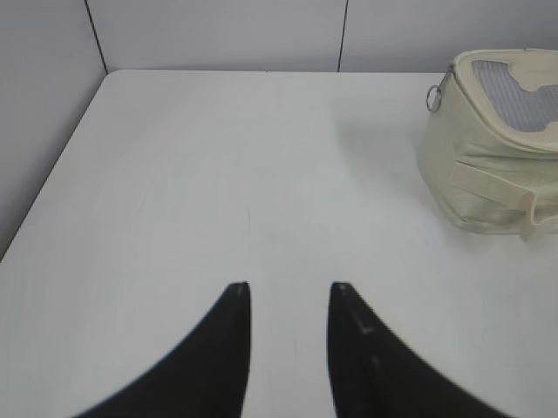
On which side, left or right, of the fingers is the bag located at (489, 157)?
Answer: right
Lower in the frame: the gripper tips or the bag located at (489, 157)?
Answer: the gripper tips
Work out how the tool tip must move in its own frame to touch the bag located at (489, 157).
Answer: 188 millimetres to the right; 32 millimetres down; 285 millimetres forward
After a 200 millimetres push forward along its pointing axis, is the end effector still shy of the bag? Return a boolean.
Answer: true
